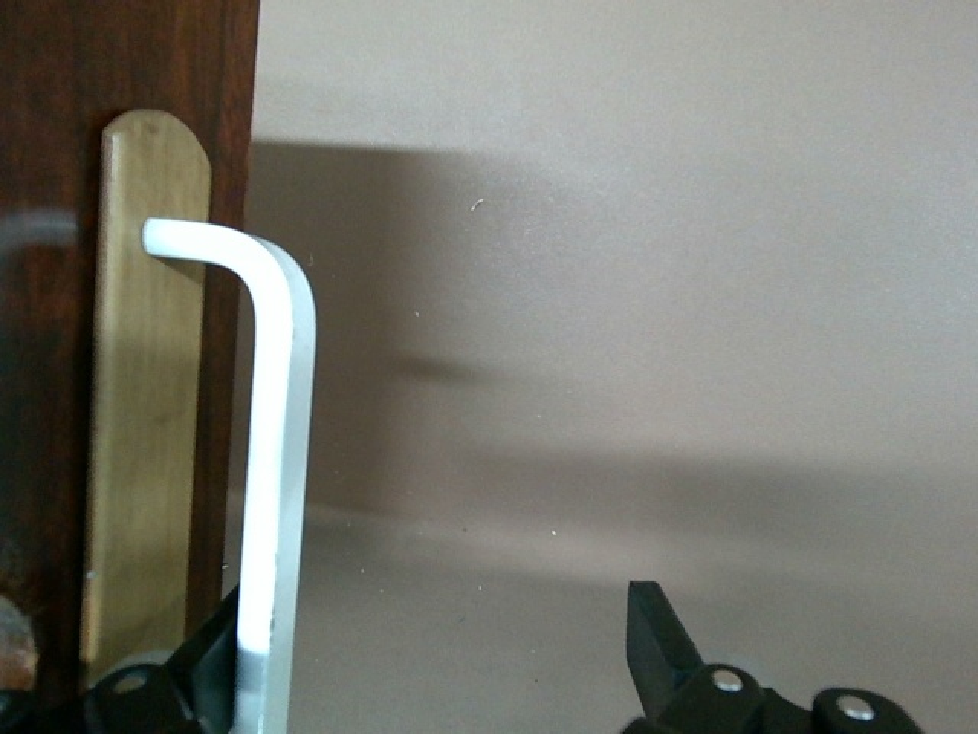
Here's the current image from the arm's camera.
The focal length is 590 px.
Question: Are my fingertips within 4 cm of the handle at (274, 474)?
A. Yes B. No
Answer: B

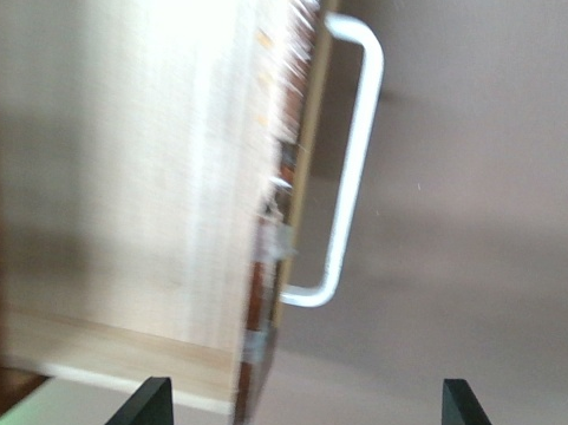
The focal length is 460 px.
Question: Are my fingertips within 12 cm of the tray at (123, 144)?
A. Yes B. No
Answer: B

